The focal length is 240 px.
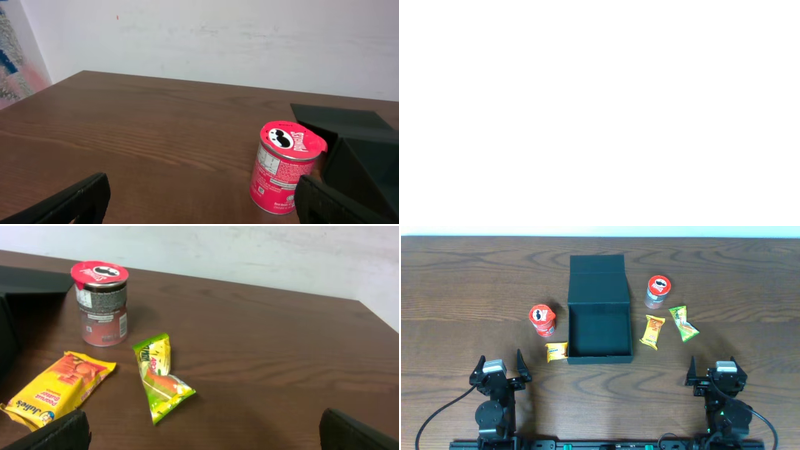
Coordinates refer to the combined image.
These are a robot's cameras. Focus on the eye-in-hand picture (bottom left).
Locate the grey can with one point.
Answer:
(102, 302)

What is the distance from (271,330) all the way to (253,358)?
10.7cm

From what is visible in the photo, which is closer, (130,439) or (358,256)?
(130,439)

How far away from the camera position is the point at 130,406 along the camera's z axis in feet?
0.91

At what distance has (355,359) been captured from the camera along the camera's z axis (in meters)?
0.43

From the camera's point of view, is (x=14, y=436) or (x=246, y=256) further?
(x=246, y=256)

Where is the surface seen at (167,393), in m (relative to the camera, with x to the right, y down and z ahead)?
(-0.036, 0.062, 0.267)

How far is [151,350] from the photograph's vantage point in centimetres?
31.8

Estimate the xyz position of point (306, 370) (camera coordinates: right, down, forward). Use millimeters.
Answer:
(173, 53, 385)

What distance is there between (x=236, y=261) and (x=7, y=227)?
52.5cm

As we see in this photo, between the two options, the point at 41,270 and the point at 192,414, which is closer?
the point at 192,414

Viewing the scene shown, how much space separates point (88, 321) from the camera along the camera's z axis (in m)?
0.32

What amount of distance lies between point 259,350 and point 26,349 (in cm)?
34.5

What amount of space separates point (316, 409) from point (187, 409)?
0.584 ft

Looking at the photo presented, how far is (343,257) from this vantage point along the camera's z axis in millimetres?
616

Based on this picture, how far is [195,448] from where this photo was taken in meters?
0.25

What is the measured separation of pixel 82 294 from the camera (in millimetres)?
298

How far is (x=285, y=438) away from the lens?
0.912 ft
